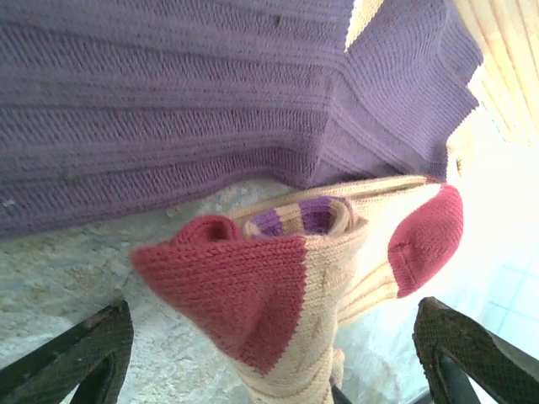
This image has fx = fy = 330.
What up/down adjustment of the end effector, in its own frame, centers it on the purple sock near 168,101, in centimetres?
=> up by 5.9 centimetres
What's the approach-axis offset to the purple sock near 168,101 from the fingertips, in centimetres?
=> approximately 1.2 centimetres
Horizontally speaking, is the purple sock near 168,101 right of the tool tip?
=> no
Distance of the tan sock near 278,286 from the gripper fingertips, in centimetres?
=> approximately 1.9 centimetres
